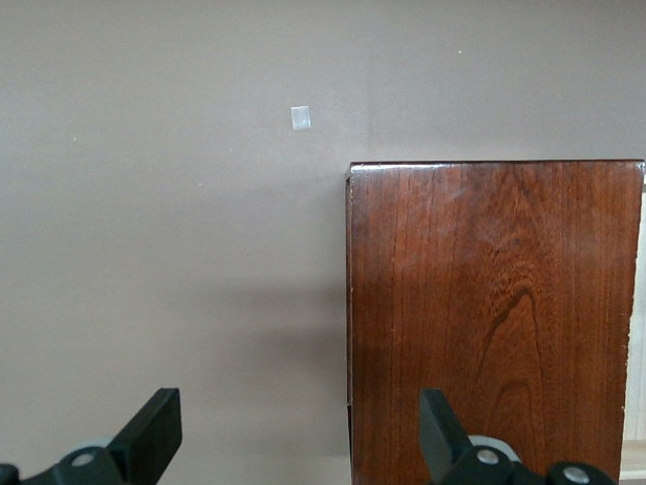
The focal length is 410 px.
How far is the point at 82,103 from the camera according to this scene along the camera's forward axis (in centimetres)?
55.0

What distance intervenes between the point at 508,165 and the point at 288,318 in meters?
0.36

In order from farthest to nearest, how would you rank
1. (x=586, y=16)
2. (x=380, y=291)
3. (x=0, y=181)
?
1. (x=0, y=181)
2. (x=586, y=16)
3. (x=380, y=291)

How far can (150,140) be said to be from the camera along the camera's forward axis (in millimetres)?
555

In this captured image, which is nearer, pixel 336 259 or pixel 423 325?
pixel 423 325

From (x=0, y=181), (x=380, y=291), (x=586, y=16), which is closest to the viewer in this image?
(x=380, y=291)

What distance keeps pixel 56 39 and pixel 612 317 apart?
0.73 m

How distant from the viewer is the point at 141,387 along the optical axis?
599 mm

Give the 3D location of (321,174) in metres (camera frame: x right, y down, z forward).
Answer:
(-0.002, -0.092, 0.557)

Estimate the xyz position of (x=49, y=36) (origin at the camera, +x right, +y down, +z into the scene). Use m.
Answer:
(-0.363, -0.274, 0.540)

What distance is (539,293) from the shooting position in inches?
14.23

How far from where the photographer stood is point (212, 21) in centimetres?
53.5

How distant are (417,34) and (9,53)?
21.38 inches

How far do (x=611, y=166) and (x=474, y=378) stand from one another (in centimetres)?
22.2

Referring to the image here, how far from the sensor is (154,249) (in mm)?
574

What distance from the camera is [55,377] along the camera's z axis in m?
0.60

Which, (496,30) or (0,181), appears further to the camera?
(0,181)

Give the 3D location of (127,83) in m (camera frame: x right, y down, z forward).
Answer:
(-0.263, -0.214, 0.546)

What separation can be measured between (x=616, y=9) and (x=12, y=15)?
79.0cm

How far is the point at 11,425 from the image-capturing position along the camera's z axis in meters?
0.61

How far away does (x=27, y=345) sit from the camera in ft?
1.95

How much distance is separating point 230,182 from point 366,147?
19.2 centimetres
